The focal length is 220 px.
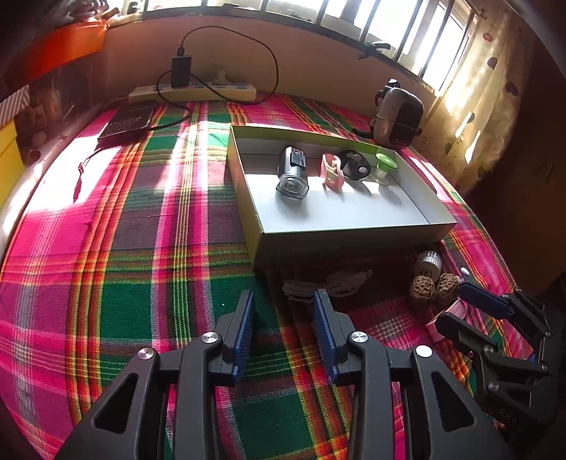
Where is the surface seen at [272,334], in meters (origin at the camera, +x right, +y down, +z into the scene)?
(-0.006, 0.055, 0.120)

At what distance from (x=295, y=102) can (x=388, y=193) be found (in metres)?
0.34

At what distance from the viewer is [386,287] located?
0.16 m

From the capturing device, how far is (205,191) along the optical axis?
178 millimetres

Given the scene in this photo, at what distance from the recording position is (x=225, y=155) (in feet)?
0.72

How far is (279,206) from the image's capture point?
18.6 centimetres

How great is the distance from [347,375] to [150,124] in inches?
14.03

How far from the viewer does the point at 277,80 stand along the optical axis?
441 mm

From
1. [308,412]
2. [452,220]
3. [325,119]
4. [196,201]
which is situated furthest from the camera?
[325,119]

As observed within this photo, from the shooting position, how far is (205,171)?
0.20 metres

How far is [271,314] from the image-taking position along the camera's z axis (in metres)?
0.13

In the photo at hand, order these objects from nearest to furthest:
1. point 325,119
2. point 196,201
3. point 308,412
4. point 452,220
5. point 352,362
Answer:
point 352,362, point 308,412, point 196,201, point 452,220, point 325,119

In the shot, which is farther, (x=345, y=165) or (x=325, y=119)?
(x=325, y=119)

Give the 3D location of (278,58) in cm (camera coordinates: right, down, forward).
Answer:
(-1.0, -44.3, 39.4)

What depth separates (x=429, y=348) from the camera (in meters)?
0.06

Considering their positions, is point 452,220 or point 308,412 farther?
point 452,220

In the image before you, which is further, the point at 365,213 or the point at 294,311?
the point at 365,213

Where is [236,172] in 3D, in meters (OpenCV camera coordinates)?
(-0.039, -0.056, 0.172)

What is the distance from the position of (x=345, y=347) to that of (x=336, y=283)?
69mm

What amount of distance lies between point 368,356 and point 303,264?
9.4cm

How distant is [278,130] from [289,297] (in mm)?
176

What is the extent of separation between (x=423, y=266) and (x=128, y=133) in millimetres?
361

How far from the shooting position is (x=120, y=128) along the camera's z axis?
20.2 cm
